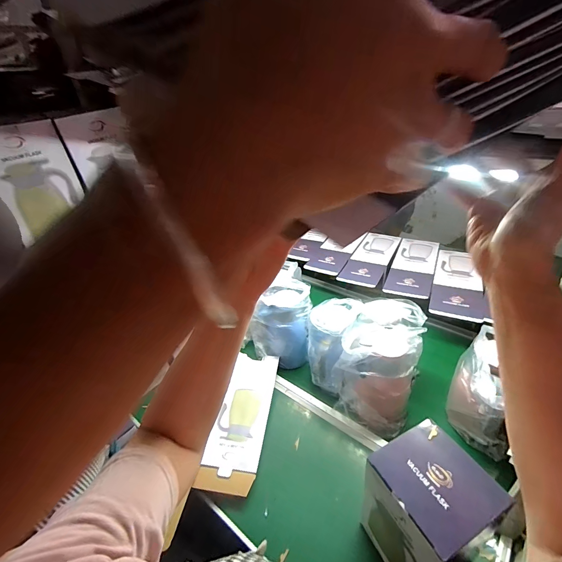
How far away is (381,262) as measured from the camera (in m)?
1.290

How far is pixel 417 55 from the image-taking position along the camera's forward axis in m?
0.110

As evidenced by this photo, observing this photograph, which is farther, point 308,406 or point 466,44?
point 308,406

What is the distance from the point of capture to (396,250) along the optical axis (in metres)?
1.345

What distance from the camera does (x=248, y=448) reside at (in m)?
0.795

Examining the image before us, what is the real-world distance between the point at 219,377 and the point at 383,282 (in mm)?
925

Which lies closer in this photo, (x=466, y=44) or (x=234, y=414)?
(x=466, y=44)

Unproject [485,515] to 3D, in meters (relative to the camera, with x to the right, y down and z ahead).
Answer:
(0.283, 0.325, 0.425)

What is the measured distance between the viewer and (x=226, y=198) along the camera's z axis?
3.91 inches

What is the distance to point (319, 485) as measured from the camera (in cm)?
73.9

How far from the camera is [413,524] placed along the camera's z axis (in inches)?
17.55

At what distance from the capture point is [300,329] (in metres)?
0.977

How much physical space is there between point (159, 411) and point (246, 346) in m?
0.784

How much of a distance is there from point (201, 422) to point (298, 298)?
1.925 feet

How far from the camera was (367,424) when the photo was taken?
2.639 feet

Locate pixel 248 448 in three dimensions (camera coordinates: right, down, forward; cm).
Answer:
(-8.4, 43.4, 79.7)

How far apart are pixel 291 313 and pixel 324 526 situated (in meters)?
0.525

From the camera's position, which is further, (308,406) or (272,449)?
(308,406)

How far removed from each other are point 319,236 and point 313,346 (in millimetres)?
754

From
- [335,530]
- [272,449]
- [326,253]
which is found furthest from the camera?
[326,253]

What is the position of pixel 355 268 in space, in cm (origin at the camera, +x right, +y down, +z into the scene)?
(31.1, -5.1, 127.8)

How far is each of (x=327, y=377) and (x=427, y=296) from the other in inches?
18.98

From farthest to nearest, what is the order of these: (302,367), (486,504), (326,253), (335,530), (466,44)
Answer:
1. (326,253)
2. (302,367)
3. (335,530)
4. (486,504)
5. (466,44)
